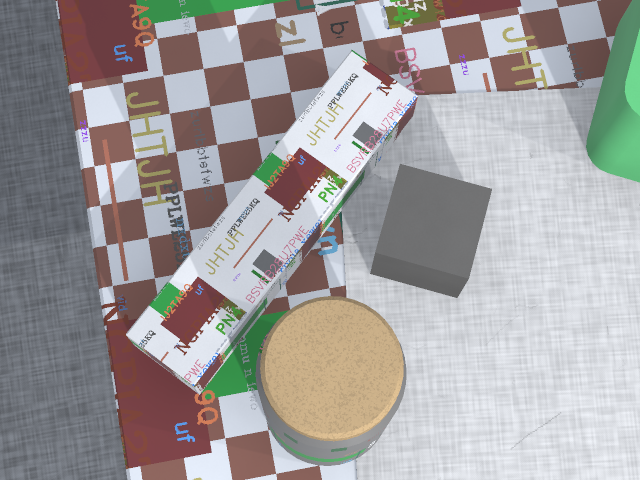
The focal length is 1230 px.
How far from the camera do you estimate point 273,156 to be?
646 mm

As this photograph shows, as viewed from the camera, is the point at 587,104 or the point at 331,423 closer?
the point at 331,423

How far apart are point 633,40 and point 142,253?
11.04 inches

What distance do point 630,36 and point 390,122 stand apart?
13.1 cm

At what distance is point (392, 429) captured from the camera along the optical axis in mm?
648

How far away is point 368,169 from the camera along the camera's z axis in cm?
66.7

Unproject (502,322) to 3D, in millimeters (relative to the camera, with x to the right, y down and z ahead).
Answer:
(98, 44, 663)

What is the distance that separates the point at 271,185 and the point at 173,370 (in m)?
0.108

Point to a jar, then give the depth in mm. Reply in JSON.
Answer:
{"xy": [330, 379], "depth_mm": 520}

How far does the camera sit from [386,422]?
53.5cm

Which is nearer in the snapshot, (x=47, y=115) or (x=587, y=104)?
(x=587, y=104)

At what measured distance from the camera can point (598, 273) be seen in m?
0.670

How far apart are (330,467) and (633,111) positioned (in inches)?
9.35

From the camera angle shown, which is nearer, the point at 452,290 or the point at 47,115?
the point at 452,290

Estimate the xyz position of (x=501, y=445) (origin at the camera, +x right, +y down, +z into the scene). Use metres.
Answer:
(0.095, 0.108, 0.646)

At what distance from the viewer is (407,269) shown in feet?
2.085

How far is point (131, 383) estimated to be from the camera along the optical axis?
65.3 cm

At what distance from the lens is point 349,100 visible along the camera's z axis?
2.146ft
